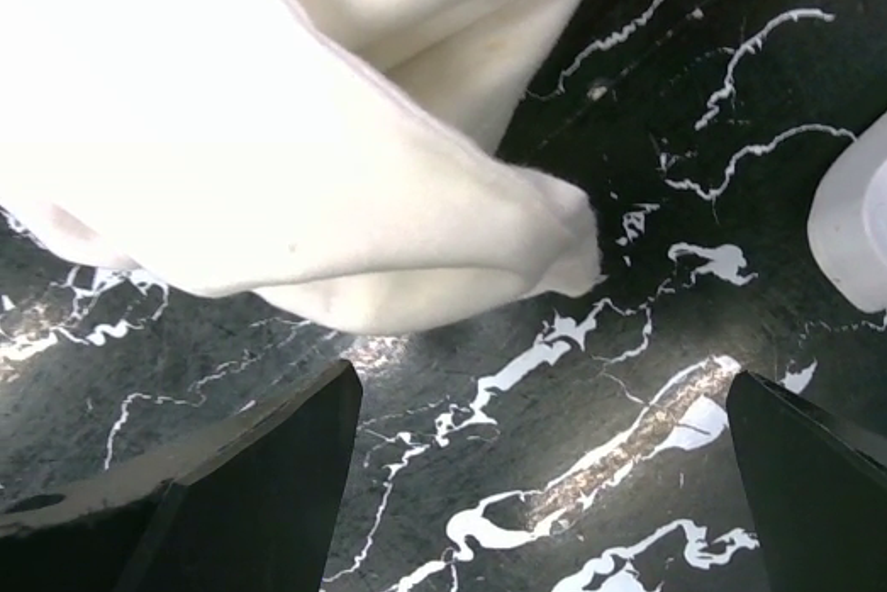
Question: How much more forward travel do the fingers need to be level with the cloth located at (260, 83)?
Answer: 1.7 cm

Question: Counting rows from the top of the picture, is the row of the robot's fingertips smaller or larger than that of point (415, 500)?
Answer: smaller

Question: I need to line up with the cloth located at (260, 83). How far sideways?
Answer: left: 4.6 cm

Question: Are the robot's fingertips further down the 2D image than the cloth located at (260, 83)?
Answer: yes

